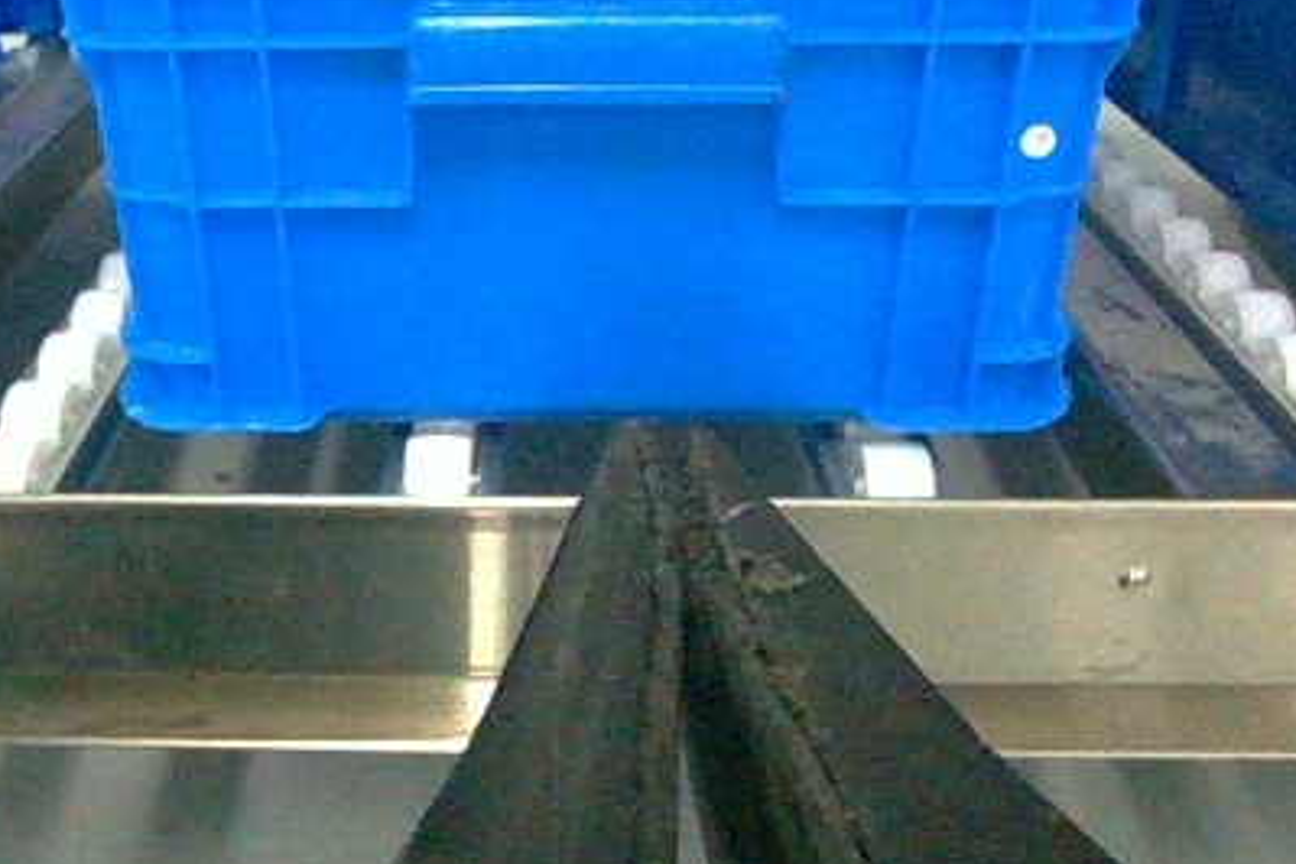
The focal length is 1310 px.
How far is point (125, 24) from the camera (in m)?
0.369
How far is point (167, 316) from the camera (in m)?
0.417
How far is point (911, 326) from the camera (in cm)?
41.1
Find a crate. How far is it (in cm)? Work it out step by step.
Location: (605, 95)
Opposite edges: (102, 103), (1096, 103)
Size in the image = 1096 - 102 = 994 px
Actual size ≈ 28.8 cm
Distance = focal length × actual size / size in the image = 1310 × 28.8 / 994 = 38.0 cm
